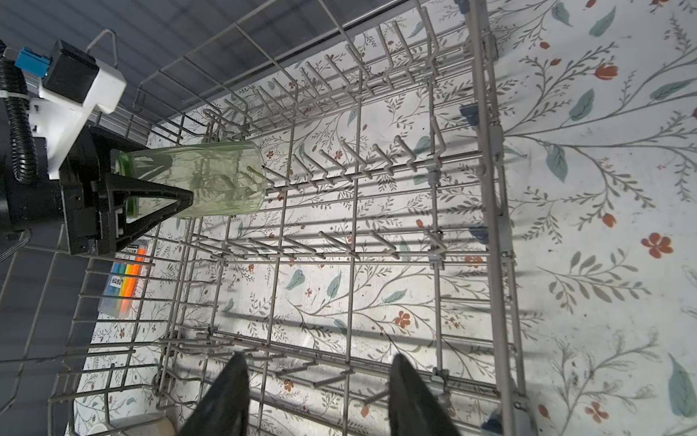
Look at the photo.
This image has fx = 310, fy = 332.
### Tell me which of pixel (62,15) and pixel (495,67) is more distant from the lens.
pixel (62,15)

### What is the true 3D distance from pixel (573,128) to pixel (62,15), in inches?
31.1 in

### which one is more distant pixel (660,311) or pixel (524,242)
pixel (524,242)

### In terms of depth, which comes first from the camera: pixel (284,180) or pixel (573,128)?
pixel (573,128)

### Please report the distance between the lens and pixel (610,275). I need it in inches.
10.7 in

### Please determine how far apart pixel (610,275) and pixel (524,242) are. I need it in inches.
2.4 in

